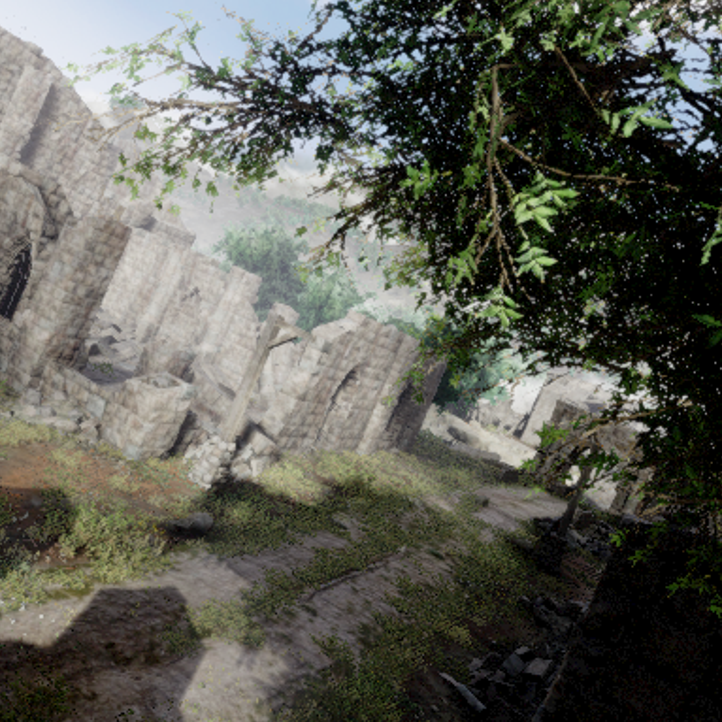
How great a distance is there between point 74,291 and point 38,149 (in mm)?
17661

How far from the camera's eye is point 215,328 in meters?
32.1

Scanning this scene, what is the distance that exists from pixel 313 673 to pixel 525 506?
24.3 meters

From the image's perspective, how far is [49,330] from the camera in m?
17.0

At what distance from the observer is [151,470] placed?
49.8 feet

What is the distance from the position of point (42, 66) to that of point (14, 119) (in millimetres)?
3114

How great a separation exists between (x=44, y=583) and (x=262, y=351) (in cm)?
786

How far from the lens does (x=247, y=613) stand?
10.5 metres

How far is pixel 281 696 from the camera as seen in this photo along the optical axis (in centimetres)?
875

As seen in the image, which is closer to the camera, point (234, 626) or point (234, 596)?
point (234, 626)

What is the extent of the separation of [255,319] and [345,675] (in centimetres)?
2352

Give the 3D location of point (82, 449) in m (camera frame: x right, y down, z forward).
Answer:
(-6.82, 2.12, 14.53)

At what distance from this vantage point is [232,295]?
105ft

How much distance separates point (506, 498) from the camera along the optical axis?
3195 cm

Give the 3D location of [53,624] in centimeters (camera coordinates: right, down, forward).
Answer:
(-412, 350, 811)

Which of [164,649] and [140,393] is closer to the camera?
[164,649]

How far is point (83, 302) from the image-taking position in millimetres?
17540

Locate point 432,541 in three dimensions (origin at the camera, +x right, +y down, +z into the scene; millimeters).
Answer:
(2157, 5493, 19167)

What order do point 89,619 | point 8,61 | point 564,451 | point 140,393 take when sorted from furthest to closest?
point 564,451 > point 8,61 > point 140,393 > point 89,619

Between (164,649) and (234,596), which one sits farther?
(234,596)

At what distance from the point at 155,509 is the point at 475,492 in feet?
66.1

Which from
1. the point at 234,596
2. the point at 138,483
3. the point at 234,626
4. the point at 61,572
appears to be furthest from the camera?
the point at 138,483

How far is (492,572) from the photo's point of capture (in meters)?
19.0
